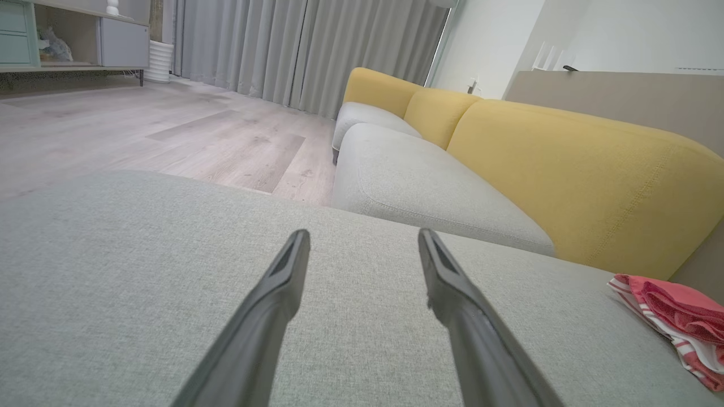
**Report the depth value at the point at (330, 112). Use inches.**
136.7

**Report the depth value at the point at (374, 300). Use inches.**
9.9

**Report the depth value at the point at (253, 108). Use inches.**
108.4

